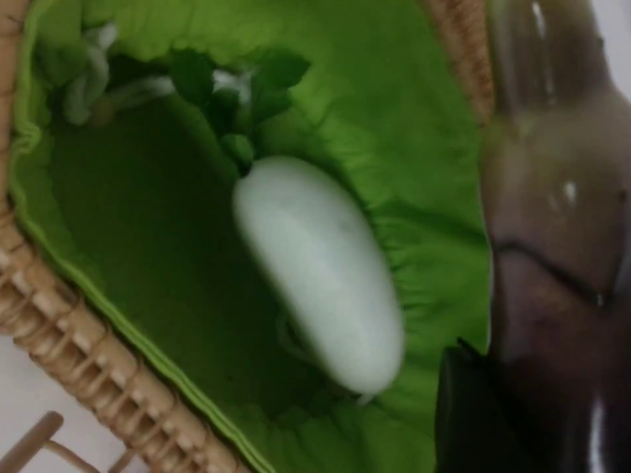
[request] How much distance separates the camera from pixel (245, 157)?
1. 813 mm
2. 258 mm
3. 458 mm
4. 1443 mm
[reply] 2
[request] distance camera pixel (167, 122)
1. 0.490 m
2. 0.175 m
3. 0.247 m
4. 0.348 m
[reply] 3
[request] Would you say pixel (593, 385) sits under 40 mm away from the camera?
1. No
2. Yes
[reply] 1
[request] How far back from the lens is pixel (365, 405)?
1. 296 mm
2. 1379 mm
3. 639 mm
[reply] 1
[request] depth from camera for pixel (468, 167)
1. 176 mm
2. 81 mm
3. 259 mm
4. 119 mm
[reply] 3
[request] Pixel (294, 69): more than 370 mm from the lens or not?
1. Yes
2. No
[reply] 2
